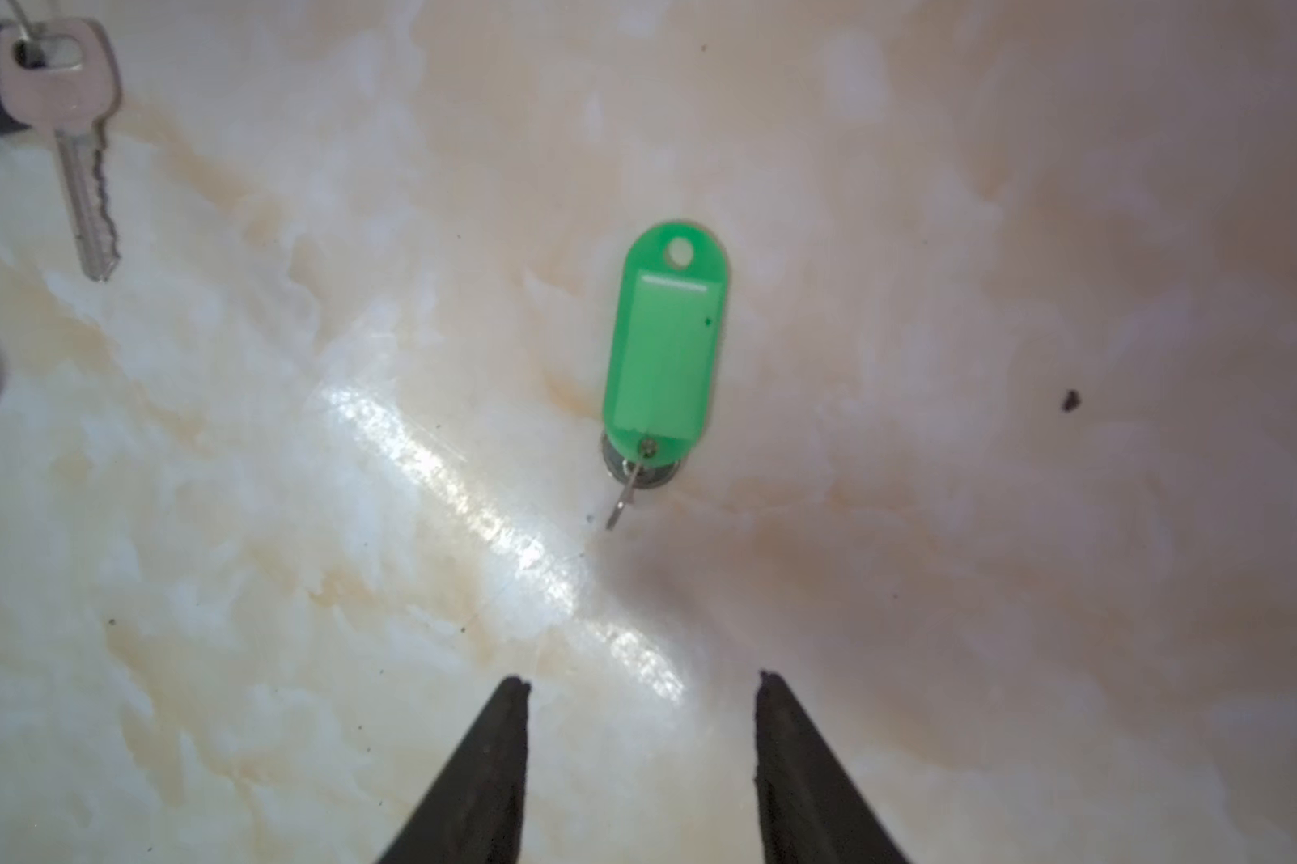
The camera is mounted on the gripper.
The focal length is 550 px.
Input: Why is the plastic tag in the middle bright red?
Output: It isn't red; it's green.
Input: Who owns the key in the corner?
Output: The photo can't tell me that.
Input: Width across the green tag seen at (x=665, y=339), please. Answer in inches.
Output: roughly 0.9 in
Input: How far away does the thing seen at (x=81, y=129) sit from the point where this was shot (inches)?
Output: roughly 4.9 in
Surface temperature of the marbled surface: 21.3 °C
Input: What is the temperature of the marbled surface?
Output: The marbled surface is at 21.3 °C.
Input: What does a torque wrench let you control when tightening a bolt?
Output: How much torque is applied.
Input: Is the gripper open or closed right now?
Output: It's open.
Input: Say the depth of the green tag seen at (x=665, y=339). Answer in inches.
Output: roughly 4.6 in
